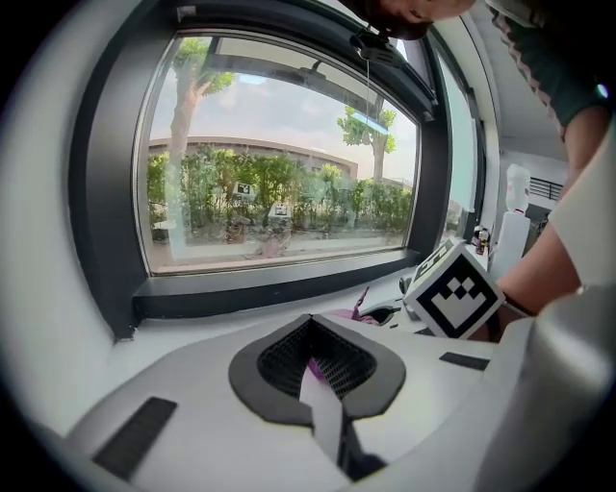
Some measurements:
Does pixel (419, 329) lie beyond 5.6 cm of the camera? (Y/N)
Y.

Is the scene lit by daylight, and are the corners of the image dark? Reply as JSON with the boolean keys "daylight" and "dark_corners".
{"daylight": true, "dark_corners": true}

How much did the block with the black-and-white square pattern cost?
Can't tell from the photo.

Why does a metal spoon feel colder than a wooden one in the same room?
Metal conducts heat away from your hand faster than wood does.

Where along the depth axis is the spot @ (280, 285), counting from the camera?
26.8 cm.

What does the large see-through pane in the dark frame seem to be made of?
It seems to be made of glass.

